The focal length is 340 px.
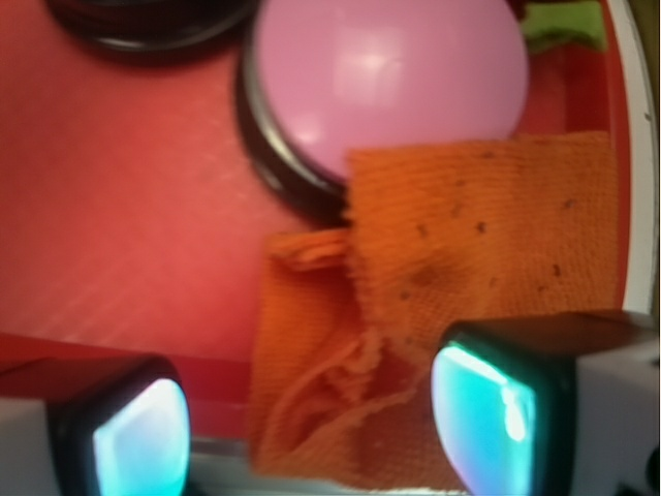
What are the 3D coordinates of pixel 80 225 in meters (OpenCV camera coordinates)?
(-0.076, -0.009, 0.107)

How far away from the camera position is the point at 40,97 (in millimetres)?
106

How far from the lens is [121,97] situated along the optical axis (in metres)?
0.109

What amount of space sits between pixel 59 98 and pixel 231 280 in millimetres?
85

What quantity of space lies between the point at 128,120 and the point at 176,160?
0.069 ft

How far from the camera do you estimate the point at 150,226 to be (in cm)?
10.9

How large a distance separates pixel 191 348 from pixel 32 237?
2.51 inches

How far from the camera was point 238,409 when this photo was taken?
95 millimetres

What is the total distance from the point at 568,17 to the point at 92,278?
183 mm

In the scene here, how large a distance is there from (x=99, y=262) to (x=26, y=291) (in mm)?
27

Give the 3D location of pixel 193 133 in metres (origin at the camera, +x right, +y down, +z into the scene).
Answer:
(-0.040, -0.039, 0.111)

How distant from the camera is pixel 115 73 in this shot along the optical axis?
109mm

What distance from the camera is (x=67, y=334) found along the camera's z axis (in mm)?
105

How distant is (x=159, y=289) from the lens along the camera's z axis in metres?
0.109

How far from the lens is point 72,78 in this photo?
10.7 centimetres

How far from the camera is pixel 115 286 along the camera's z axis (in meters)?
0.108

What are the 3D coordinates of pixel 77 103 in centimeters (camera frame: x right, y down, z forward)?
(-7.9, -5.0, 10.7)

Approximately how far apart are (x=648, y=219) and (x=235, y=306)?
0.174 m
